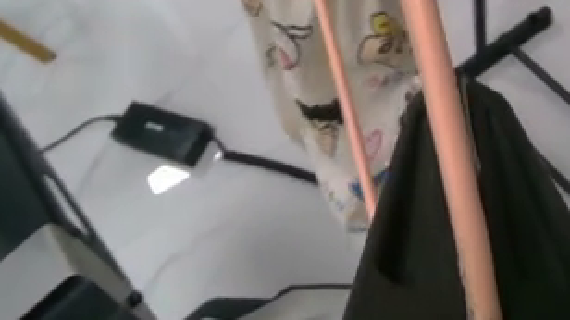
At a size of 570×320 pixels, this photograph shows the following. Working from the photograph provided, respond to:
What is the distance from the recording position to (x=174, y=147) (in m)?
1.338

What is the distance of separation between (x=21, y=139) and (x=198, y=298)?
724 mm

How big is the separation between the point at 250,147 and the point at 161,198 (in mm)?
212

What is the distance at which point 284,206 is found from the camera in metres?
1.237

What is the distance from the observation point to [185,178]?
1332 millimetres

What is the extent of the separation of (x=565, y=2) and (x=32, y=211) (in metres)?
1.187

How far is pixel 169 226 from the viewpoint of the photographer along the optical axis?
1297 mm

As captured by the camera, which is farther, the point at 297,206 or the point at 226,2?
the point at 226,2

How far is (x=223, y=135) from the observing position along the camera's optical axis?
4.423ft

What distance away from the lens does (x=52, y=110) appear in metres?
1.531

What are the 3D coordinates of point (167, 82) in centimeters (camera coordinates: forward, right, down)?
(145.8, -26.5, -18.4)

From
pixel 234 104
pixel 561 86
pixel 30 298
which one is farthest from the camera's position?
pixel 234 104

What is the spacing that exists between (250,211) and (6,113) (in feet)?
2.391

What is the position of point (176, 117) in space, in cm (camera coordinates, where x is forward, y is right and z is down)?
(136.4, -22.7, -9.5)

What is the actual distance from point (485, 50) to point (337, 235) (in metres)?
0.497

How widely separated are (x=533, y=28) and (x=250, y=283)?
79.9cm

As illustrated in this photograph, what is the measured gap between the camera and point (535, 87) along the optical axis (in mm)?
1186

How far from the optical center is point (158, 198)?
133.4cm

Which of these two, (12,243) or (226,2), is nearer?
(12,243)

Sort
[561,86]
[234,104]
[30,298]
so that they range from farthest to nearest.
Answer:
1. [234,104]
2. [561,86]
3. [30,298]

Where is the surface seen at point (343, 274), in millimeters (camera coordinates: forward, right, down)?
(1142, 114, 215)

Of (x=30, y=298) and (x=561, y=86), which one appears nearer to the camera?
(x=30, y=298)

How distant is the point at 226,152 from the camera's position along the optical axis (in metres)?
1.323
